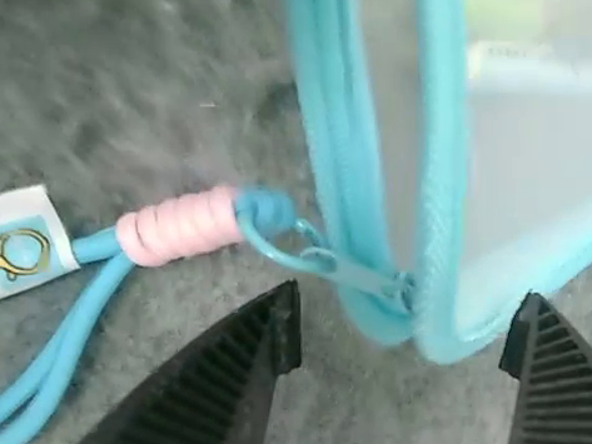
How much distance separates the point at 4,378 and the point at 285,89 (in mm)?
109

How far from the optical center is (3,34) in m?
0.143

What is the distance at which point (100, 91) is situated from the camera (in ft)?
0.500

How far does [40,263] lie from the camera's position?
5.97 inches

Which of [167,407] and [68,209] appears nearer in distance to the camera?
[167,407]

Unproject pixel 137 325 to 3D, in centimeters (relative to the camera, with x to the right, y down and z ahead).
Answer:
(-4.4, 2.9, 16.4)

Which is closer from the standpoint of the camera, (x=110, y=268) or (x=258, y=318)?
(x=258, y=318)

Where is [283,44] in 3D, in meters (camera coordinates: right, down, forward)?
(-0.004, -0.053, 0.169)

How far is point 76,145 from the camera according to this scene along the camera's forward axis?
0.499 feet

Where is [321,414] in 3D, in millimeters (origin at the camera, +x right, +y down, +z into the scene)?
(8, 64, 190)

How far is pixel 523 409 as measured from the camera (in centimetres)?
9.1

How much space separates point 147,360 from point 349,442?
7.7 centimetres

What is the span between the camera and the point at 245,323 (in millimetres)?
118

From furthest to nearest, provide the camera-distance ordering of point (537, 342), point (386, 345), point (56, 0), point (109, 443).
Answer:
point (386, 345)
point (56, 0)
point (537, 342)
point (109, 443)

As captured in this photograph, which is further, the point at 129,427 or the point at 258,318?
the point at 258,318

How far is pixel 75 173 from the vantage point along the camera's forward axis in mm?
153

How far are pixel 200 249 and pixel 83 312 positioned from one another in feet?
0.111

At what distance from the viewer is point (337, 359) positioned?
0.190 metres

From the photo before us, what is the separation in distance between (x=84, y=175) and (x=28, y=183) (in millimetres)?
13

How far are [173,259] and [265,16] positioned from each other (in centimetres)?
7.5

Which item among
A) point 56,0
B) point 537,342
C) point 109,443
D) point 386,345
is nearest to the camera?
point 109,443

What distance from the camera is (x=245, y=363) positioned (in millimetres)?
107

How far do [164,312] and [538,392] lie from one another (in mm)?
107
